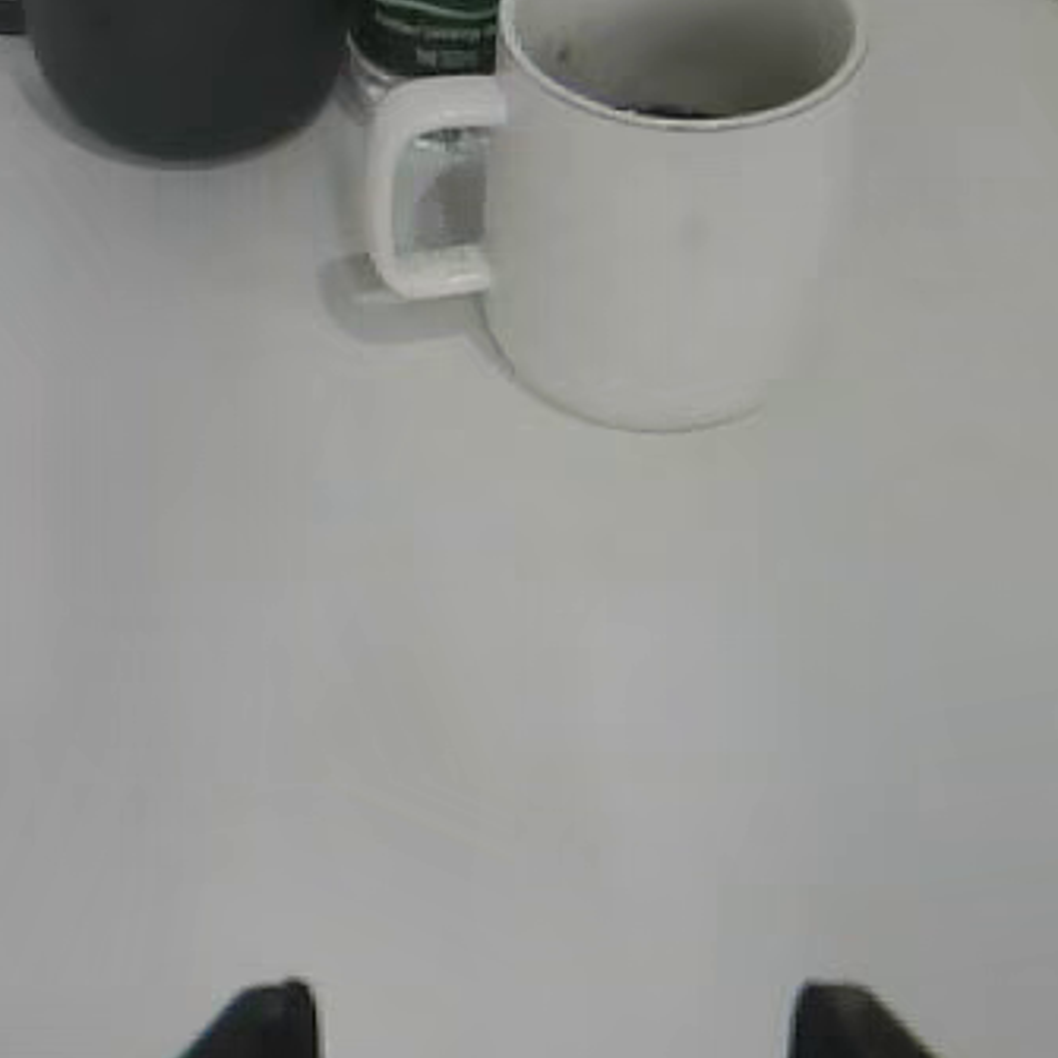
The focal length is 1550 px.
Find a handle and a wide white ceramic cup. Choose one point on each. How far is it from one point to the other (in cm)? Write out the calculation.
Handle: at (421, 108), depth ≈ 34.4 cm
Wide white ceramic cup: at (611, 124), depth ≈ 32.5 cm
Gap in the image plane ≈ 4.2 cm
Depth gap = 34.4 - 32.5 = 1.9 cm
Distance = √(gap in the image plane² + depth gap²) = √(4.2² + 1.9²) = 4.6 cm
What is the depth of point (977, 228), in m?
0.432
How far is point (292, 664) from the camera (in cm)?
34.3
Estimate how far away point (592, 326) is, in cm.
36.5
